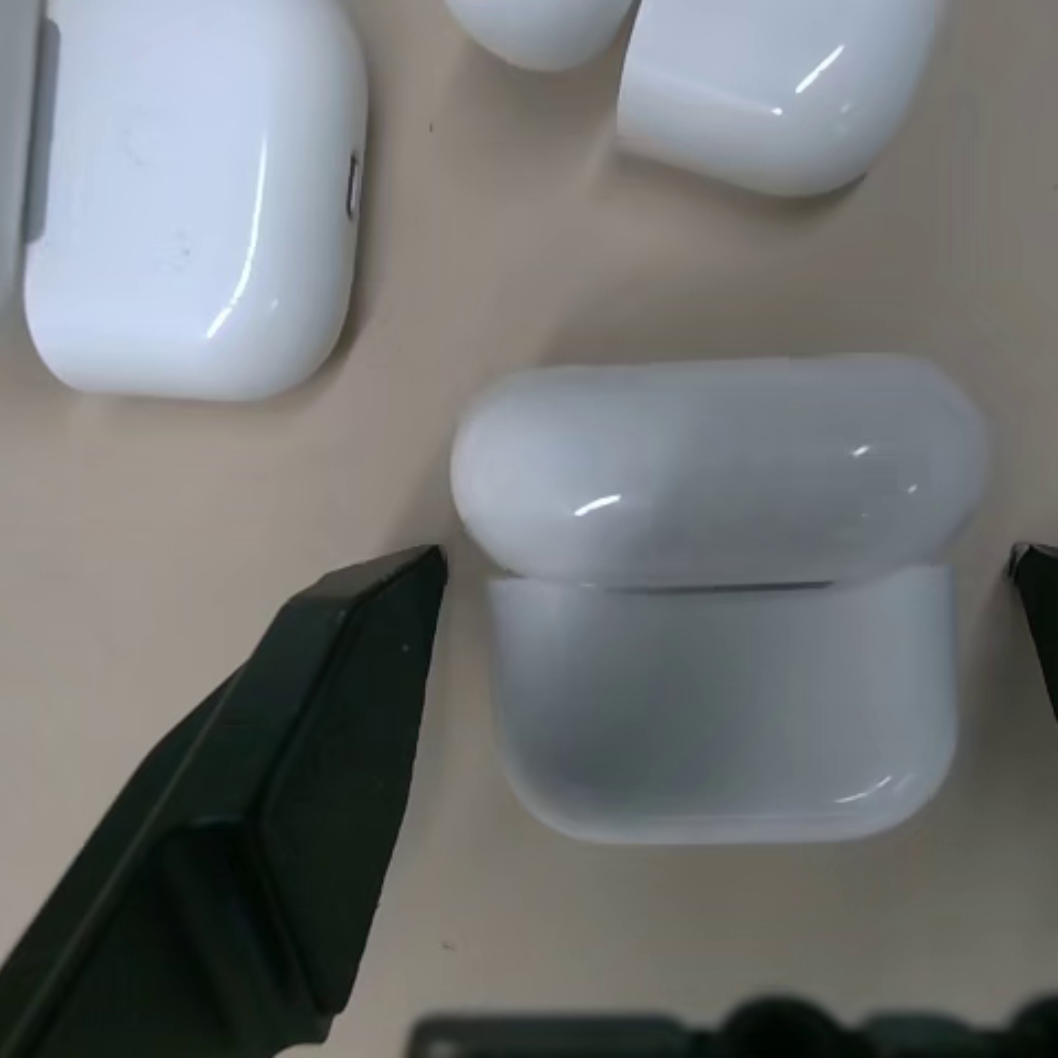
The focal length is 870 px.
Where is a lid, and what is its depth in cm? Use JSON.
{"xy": [671, 717], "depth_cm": 8.5}
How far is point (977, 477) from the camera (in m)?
0.078
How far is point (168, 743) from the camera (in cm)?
6.3
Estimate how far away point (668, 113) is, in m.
0.081
